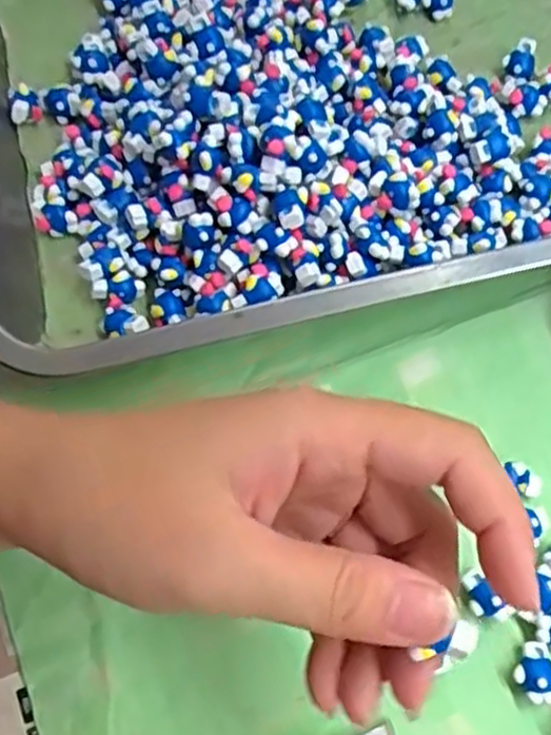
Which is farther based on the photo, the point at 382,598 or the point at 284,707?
the point at 284,707

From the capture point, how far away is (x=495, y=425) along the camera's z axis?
319 mm

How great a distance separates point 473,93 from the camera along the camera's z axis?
367 mm

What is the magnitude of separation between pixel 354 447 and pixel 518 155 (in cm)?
23.2

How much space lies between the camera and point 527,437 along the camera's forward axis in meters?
0.316

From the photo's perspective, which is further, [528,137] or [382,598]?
[528,137]

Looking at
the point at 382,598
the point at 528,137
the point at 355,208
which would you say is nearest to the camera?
the point at 382,598

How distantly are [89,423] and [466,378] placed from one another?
0.182 m

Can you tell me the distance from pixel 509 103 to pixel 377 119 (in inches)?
2.70

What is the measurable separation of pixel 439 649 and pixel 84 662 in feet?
0.521

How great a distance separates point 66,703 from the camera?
0.933ft

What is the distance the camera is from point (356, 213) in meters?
0.326

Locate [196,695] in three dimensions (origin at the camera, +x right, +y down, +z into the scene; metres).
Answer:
(-0.029, 0.124, 0.286)

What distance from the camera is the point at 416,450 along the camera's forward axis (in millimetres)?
178

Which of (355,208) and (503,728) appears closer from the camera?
(503,728)

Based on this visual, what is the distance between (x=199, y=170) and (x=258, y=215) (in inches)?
1.19

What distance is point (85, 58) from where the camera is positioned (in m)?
0.378

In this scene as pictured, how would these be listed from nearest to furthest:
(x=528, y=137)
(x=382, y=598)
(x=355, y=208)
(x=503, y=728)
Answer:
(x=382, y=598), (x=503, y=728), (x=355, y=208), (x=528, y=137)

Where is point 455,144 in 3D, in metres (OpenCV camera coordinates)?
(0.083, -0.101, 0.349)

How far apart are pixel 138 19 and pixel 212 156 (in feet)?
0.378

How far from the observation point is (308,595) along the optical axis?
17.4cm

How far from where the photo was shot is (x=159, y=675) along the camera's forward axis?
0.946 ft

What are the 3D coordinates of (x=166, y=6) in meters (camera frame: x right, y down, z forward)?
(-0.052, -0.174, 0.381)
